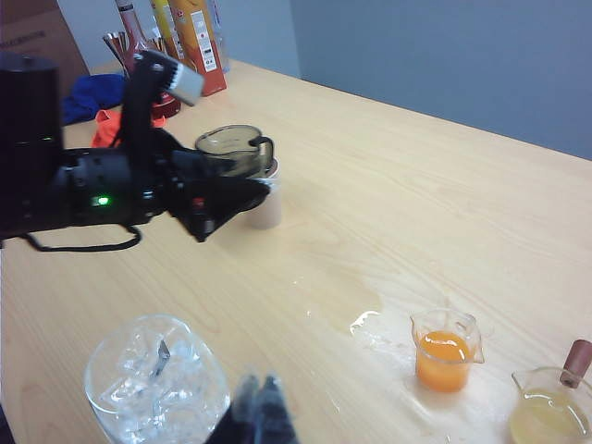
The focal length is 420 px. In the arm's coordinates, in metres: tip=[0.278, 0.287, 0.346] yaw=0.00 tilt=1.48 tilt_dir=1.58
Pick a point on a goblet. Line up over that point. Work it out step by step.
Goblet: pixel (158, 383)
Going straight down, the gripper lands: below the image
Offset right in the image ≈ -0.101 m
Offset up in the image ≈ 0.095 m
Image right, in the arm's axes = (cos(yaw), sin(yaw)) = (cos(0.00), sin(0.00)) = (1.000, 0.000)
Image up, in the arm's axes = (-sin(yaw), cos(yaw)) = (0.000, 1.000)
Move = offset right × image right + offset up × image up = -0.101 × (1.000, 0.000) + 0.095 × (0.000, 1.000) = (-0.101, 0.095) m
Target = tip + move = (0.278, 0.287) + (-0.101, 0.095) = (0.177, 0.382) m
Length of the move = √((-0.101)² + 0.095²) = 0.139 m
Lined up already (within 0.02 m)? 0.139 ≥ 0.02, so no
